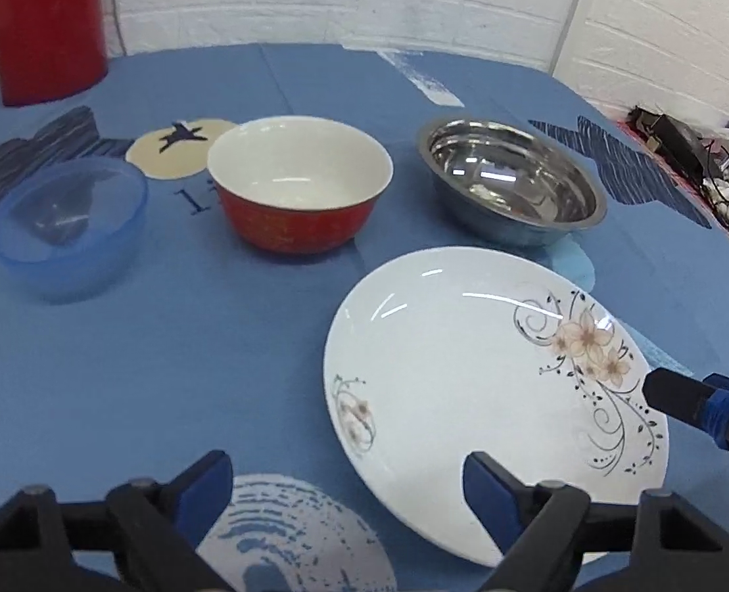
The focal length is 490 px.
Find the depth of point <290, 60>. Roughly is fine.
550 millimetres
Point <290, 60> and point <320, 11>: distance? Roughly is fine.
106 millimetres
Estimate how far from the lens point <320, 11> is. Roughly is fine.
582 millimetres
Which sits closer to the camera, point <102, 480> or point <171, 573>, in this frame?
point <171, 573>
What is the distance between the camera and point <236, 495>? Roughly is fine.
192 millimetres
Give me the depth of point <549, 463>. Roughly is fine.
222 millimetres
I want to know how far point <240, 450> is from the camera. Roughly is fine.
207 millimetres
